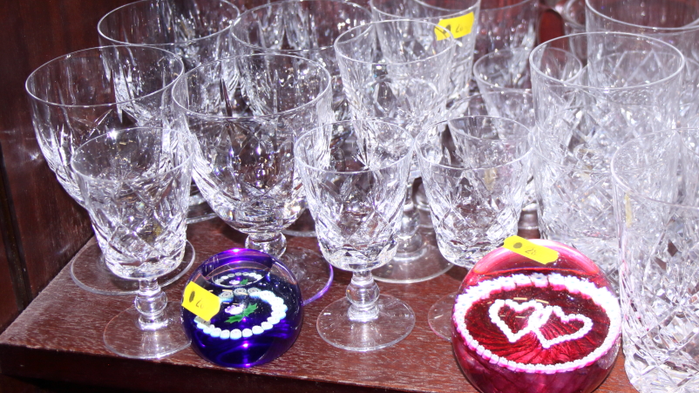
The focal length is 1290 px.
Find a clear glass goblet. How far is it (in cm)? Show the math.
Position in the image: (405, 101)
Opposite edges: (392, 20), (416, 279)
Size in the image = √((416 − 392)² + (279 − 20)²) = 260 px
Real size ≈ 14.4 cm
Distance = focal length × real size / size in the image = 1290 × 14.4 / 260 = 71.4 cm
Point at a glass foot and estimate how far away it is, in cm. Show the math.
Position in the image: (111, 283)
Opposite edges: (70, 273), (189, 270)
Size in the image = √((189 − 70)² + (273 − 270)²) = 119 px
Real size ≈ 6.6 cm
Distance = focal length × real size / size in the image = 1290 × 6.6 / 119 = 71.5 cm
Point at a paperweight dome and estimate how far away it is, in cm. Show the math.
Position in the image: (242, 308)
Opposite edges: (191, 342), (293, 276)
Size in the image = √((293 − 191)² + (342 − 276)²) = 121 px
Real size ≈ 6.1 cm
Distance = focal length × real size / size in the image = 1290 × 6.1 / 121 = 65.0 cm
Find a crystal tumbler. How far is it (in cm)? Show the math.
Position in the image: (596, 131)
Opposite edges: (565, 242), (622, 33)
Size in the image = √((622 − 565)² + (242 − 33)²) = 217 px
Real size ≈ 11.4 cm
Distance = focal length × real size / size in the image = 1290 × 11.4 / 217 = 67.8 cm
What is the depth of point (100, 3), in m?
0.754
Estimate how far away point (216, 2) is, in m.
0.781
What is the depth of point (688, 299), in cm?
60.3
